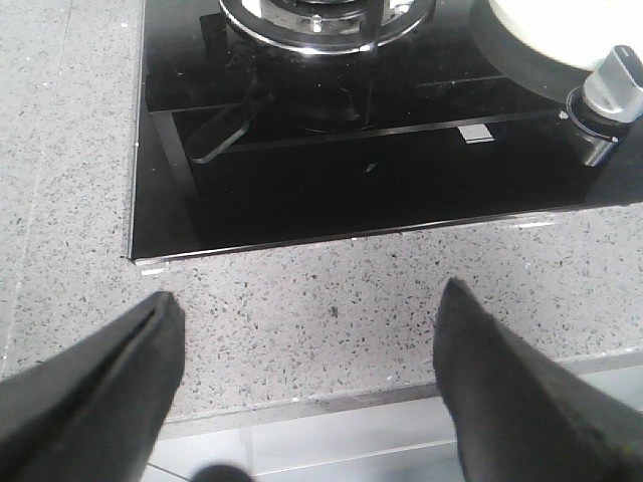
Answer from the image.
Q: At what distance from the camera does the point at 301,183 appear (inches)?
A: approx. 12.0 inches
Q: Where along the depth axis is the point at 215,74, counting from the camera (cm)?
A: approx. 35.6 centimetres
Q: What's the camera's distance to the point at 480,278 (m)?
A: approx. 0.276 metres
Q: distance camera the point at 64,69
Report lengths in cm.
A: approx. 36.2 centimetres
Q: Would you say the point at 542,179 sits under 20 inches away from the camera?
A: yep
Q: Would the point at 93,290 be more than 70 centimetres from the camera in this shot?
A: nope
